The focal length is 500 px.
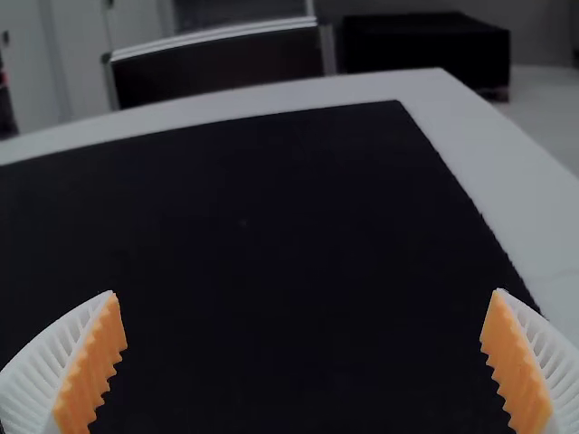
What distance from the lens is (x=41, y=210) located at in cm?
64.4

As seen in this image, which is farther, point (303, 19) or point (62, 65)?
point (62, 65)

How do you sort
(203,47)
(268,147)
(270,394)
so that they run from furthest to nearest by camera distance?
1. (203,47)
2. (268,147)
3. (270,394)

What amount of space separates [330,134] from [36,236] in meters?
0.455

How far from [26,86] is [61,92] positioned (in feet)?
1.291

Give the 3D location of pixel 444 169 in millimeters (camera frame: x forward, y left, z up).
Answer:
(604, -187, 72)

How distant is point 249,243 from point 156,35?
325.7 centimetres

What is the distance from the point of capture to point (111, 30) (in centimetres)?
325.3

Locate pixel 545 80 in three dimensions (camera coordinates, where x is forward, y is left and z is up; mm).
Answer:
(3645, -2155, 1260)

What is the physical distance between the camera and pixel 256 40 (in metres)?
1.530

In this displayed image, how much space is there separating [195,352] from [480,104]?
712 mm

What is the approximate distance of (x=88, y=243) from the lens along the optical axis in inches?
21.40

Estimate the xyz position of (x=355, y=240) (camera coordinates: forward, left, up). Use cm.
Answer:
(49.0, -5.9, -1.3)

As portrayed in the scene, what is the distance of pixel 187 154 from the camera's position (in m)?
0.744

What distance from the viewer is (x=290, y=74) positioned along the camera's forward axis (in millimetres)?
1596

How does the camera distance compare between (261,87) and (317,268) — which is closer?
(317,268)

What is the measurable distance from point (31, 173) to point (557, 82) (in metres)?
4.092

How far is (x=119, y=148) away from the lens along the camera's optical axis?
0.816 m

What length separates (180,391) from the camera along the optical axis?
339mm

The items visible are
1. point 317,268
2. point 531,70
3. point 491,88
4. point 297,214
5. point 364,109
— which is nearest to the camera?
point 317,268

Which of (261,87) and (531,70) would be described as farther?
(531,70)

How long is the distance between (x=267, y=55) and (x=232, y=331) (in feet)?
4.376

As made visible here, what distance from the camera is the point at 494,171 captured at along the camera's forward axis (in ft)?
1.982
